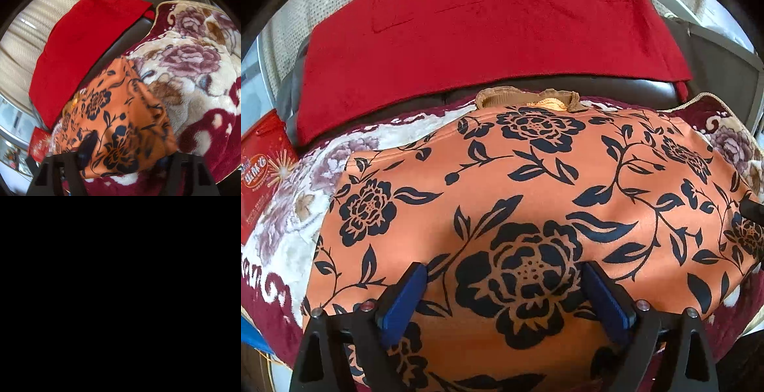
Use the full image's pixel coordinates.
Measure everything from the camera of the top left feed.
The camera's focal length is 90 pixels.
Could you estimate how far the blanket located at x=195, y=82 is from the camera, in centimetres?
10
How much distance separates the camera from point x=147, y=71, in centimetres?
19
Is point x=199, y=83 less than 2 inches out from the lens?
No.
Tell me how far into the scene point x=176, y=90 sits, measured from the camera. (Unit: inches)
5
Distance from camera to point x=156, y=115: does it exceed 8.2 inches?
No.
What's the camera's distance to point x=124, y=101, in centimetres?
15
